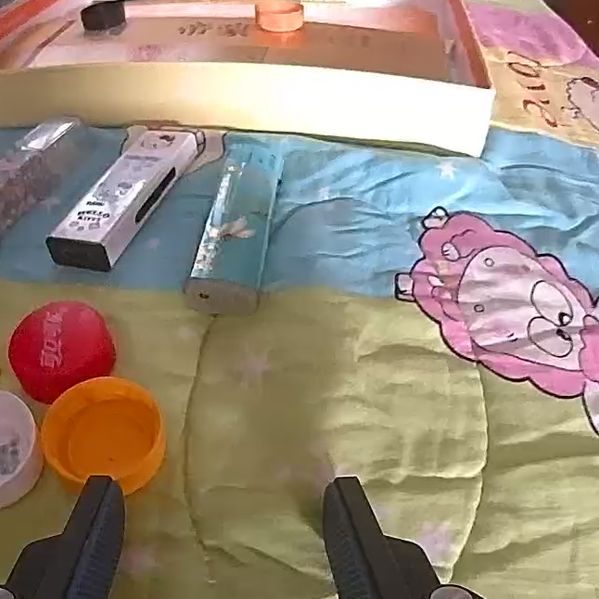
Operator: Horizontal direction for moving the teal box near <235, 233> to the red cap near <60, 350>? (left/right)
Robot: left
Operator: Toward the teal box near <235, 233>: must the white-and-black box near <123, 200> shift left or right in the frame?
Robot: right
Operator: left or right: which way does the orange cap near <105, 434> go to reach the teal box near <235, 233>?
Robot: right
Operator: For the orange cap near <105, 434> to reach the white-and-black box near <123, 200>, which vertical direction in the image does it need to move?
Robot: up
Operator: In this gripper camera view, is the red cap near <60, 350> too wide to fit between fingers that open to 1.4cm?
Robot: yes
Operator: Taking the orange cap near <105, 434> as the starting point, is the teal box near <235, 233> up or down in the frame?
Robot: up
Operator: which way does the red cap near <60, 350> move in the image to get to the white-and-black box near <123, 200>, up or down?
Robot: up
